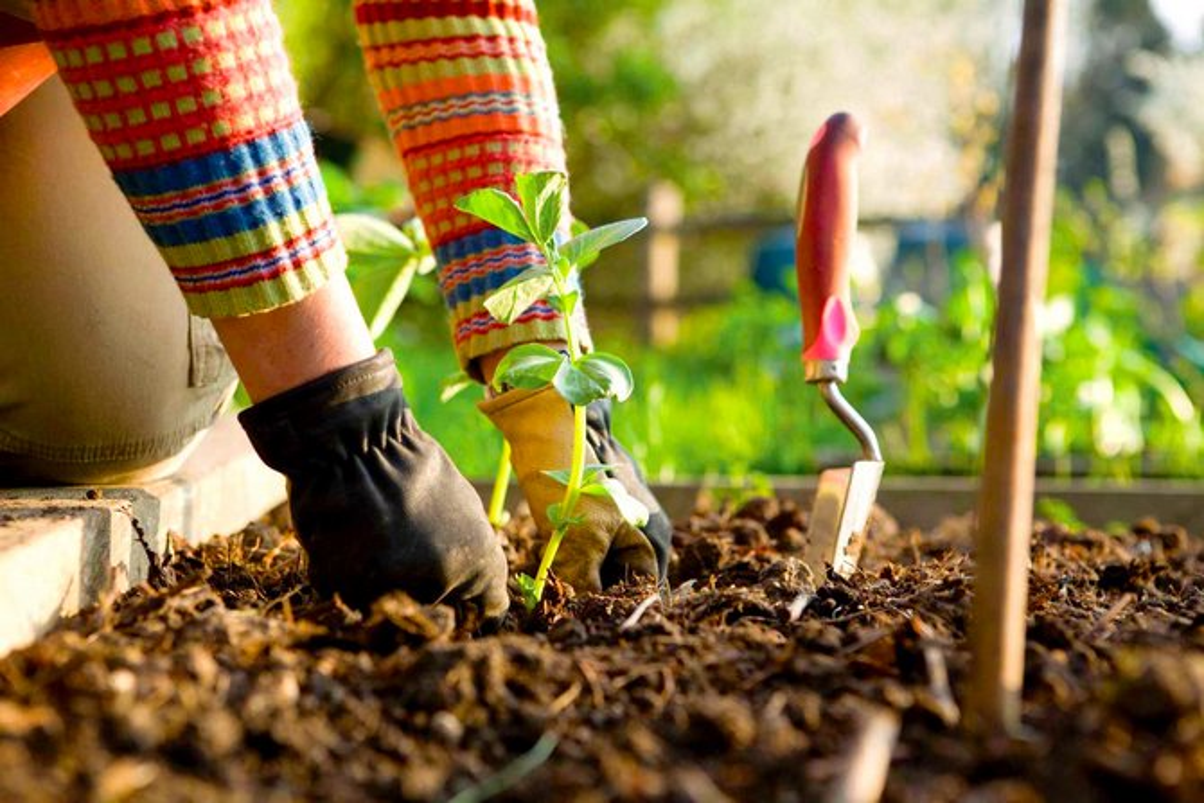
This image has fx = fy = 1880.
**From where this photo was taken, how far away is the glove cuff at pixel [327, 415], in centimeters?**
103.7 centimeters

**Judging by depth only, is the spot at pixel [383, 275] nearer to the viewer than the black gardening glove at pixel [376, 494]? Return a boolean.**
false

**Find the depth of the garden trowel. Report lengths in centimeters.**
121.5 centimeters

